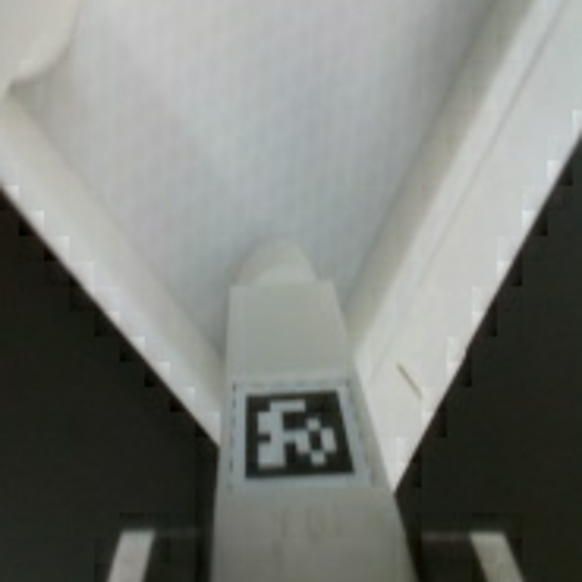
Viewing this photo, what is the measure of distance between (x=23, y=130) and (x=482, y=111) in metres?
0.139

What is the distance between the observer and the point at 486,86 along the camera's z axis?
0.505 ft

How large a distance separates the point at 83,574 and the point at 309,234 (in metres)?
0.114

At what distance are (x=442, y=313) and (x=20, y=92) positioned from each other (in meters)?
0.141

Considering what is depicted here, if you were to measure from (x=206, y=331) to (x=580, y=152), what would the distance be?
143 mm

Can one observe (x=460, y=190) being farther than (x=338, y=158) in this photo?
No

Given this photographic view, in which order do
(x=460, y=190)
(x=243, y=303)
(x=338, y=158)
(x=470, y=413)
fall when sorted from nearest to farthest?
1. (x=243, y=303)
2. (x=460, y=190)
3. (x=338, y=158)
4. (x=470, y=413)

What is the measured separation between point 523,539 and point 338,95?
13.2cm

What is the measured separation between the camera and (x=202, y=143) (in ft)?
0.554

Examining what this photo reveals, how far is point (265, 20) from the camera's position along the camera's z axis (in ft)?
0.543

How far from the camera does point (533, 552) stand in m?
0.213

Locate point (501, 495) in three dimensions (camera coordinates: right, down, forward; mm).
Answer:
(87, 47, 207)

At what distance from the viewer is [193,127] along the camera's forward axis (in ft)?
0.550

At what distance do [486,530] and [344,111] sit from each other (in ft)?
0.380

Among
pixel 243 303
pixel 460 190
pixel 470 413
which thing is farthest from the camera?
pixel 470 413

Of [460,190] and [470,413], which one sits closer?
[460,190]

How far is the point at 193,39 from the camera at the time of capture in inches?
6.44

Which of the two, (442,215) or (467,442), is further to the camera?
(467,442)

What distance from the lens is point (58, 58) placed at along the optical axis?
156 mm

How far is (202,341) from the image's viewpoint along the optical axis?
174 mm

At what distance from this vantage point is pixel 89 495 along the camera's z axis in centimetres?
18.5

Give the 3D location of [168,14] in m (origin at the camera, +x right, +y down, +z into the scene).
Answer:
(-0.040, -0.051, 0.161)

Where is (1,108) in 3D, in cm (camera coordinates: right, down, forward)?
(-8.5, -3.0, 14.5)
